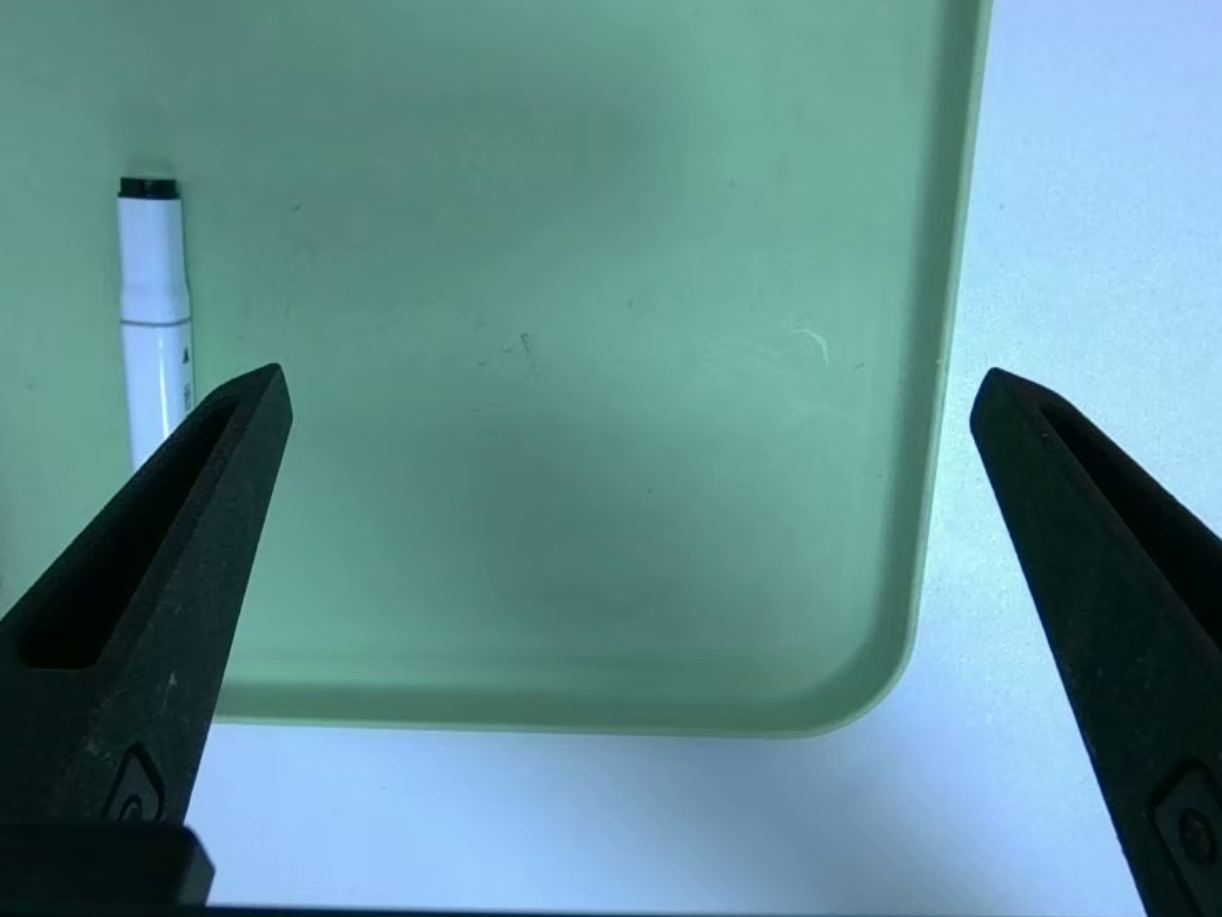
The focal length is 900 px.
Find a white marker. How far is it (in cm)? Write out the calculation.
Pixel: (153, 285)
Edge pixels: (122, 324), (190, 322)
Apparent size = √((190 - 122)² + (324 - 322)²) = 68 px
Real size ≈ 1.7 cm
Distance = focal length × real size / apparent size = 900 × 1.7 / 68 = 22.5 cm
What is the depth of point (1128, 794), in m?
0.08
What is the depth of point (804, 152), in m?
0.23
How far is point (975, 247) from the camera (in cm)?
23.3
